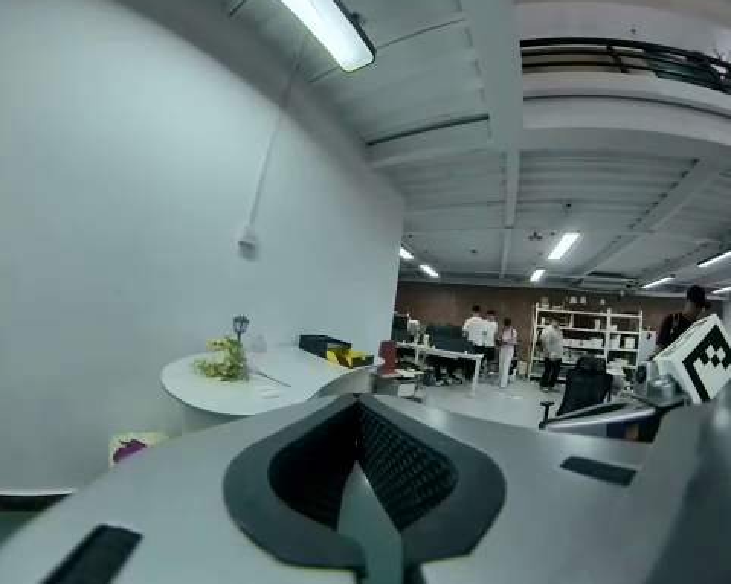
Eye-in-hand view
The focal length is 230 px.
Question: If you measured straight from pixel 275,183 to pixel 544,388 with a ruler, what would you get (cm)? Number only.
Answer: 611

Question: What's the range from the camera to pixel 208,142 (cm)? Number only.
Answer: 82

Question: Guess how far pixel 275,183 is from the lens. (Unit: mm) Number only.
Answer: 1197

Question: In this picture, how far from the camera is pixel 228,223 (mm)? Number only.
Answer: 986

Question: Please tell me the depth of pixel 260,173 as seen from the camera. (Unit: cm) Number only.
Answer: 110

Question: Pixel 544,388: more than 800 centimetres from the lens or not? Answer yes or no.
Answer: No

